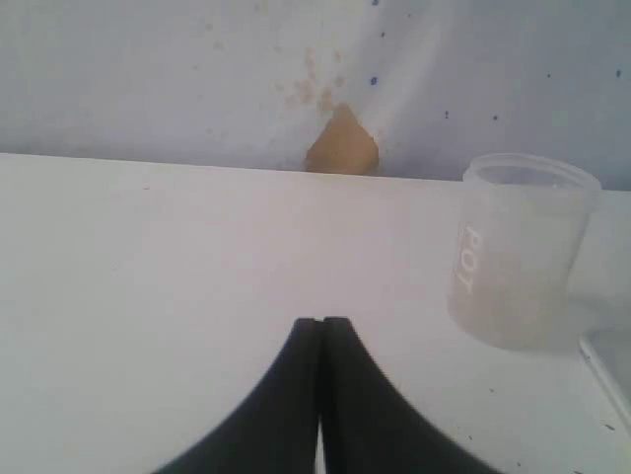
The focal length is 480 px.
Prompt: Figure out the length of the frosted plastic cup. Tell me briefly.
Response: My estimate is 160 mm.

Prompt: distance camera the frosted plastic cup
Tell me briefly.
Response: Roughly 334 mm from the viewpoint.

